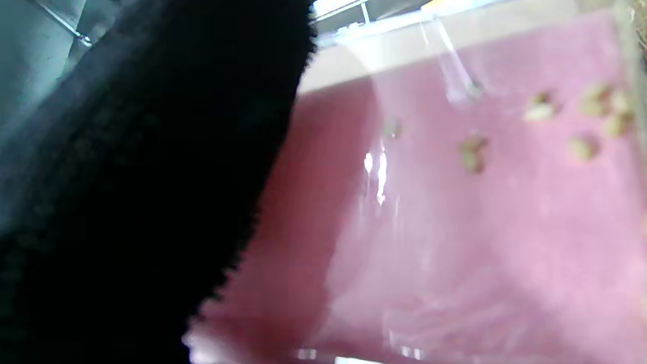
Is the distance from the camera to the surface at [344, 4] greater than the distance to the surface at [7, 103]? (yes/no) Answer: no
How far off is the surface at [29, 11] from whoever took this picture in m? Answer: 2.26 m
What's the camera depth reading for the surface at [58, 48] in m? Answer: 2.27 m
